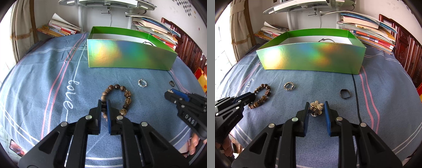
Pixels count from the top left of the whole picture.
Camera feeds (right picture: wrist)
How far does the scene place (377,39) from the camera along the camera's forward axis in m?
0.25

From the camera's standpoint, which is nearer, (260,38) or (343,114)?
(343,114)

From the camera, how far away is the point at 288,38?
0.31 m

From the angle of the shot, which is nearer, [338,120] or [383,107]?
[338,120]

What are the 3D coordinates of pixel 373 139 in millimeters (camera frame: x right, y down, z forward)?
(49, 49, 44)

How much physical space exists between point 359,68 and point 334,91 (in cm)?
8.1

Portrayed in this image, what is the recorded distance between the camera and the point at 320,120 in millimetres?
114

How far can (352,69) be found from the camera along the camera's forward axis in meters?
0.17

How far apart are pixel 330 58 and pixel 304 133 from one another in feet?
0.47

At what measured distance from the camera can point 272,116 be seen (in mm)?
119

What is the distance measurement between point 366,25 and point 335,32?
15.5 cm

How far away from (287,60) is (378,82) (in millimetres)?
235

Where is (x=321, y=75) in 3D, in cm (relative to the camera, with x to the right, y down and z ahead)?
(1.0, -2.0, 18.2)

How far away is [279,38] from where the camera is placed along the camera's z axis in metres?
0.25

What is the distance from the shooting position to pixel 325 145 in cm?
8.7

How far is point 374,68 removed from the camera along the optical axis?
0.19 metres

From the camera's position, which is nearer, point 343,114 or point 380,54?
point 343,114
